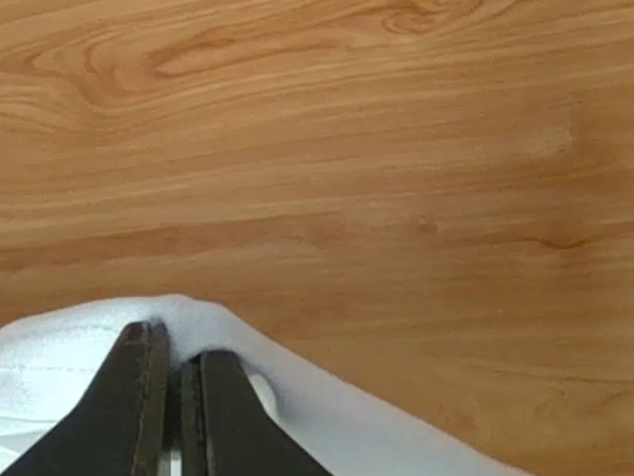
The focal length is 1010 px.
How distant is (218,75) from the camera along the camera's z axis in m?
0.513

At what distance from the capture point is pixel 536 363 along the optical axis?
0.456 meters

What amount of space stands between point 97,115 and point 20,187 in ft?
0.211

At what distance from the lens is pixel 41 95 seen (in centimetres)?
55.2

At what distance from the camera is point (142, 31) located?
20.83 inches

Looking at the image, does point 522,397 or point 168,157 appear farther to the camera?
point 168,157

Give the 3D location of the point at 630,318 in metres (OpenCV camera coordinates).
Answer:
(0.130, 0.034, 0.443)

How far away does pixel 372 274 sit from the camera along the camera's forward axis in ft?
1.583

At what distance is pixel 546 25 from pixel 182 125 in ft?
0.607

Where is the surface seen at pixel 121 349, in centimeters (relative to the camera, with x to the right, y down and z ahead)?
(-2.6, 1.5, 13.1)

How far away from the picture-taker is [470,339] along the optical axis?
1.529 ft

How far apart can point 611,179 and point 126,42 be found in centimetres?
25.5

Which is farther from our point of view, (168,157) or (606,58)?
(168,157)

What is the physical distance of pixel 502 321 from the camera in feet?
1.512

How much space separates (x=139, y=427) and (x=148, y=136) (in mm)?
438

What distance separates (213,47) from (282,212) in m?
0.093

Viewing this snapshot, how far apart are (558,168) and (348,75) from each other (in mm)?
107

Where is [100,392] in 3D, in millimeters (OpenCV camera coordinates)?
(-25, 18, 113)

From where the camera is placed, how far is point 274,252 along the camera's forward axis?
50.0 centimetres

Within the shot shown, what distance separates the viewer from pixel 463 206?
1.534 ft
